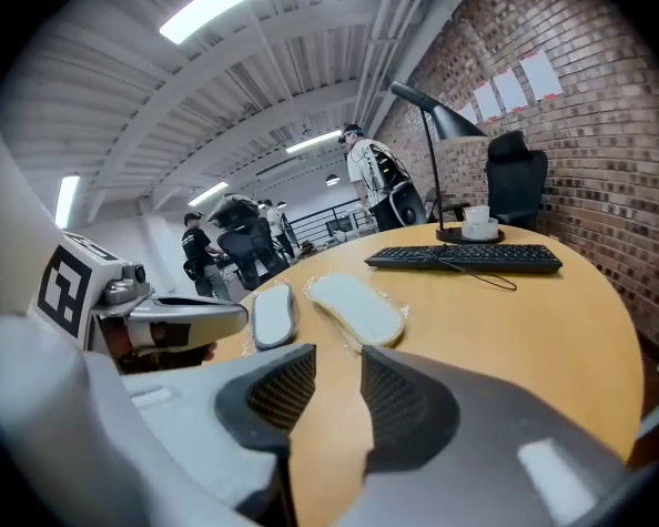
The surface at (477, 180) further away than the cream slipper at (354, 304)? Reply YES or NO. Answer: YES.
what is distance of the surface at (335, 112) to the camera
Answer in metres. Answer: 2.957 m.
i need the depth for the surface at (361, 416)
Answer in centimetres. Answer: 14.0 cm.
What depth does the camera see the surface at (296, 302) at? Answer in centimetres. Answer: 44.7 cm.
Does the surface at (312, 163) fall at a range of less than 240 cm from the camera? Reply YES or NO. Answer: NO.
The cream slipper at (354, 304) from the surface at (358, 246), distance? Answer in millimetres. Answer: 483 mm.
